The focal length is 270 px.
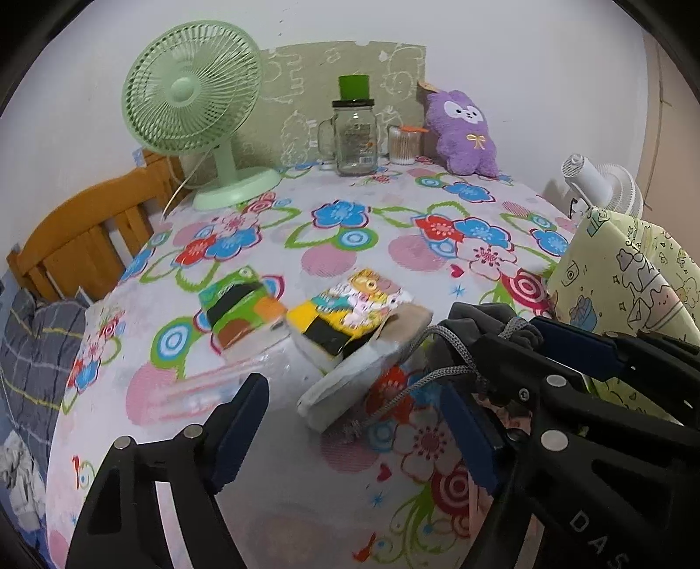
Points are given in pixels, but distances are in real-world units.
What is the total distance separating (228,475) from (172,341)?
16.9 cm

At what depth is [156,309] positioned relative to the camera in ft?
0.713

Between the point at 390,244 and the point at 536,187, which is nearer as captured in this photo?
the point at 390,244

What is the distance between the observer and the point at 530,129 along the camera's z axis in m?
0.493

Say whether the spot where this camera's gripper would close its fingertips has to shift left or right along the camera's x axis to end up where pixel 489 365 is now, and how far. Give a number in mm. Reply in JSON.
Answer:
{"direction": "right", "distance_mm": 53}

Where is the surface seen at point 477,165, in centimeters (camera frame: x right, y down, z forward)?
(23.7, -26.7, 42.4)

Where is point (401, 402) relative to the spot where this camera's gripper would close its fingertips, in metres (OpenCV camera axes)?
(0.029, 0.022, 0.019)

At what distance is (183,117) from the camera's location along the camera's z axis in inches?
9.27

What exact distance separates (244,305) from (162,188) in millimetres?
500

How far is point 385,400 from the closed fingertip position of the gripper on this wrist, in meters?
0.035

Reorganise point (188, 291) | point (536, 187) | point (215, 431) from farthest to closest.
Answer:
point (536, 187) → point (188, 291) → point (215, 431)

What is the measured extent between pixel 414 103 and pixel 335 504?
2.156 ft

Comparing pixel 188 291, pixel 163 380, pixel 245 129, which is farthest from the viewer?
pixel 245 129

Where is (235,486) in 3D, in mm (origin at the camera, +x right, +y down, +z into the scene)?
(-65, 99, 113)

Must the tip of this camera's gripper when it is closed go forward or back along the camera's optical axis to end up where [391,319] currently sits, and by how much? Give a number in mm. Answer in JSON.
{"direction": "forward", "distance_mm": 25}

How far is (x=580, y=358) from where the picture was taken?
86 mm

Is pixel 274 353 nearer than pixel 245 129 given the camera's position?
Yes

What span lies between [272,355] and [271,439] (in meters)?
0.060

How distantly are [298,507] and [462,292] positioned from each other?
19.6cm

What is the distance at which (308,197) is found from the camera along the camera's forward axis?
372 millimetres

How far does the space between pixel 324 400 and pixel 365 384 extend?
0.074ft

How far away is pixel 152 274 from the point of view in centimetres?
26.4

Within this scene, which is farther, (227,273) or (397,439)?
(227,273)

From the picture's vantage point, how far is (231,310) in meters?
0.175

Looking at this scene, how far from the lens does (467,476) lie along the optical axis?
0.370 feet

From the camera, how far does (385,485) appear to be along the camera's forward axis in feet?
0.377

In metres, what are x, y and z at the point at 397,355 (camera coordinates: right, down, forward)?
(0.023, 0.027, 0.140)
